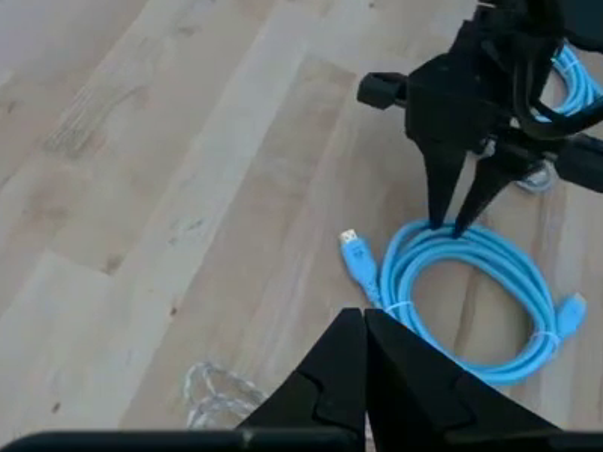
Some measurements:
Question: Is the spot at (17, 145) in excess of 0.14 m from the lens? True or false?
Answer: true

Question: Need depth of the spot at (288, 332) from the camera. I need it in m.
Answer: 0.324 m

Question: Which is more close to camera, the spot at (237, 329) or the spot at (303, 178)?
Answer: the spot at (237, 329)

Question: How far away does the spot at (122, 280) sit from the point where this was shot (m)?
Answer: 0.318 m

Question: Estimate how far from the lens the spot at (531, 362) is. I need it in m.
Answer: 0.336 m

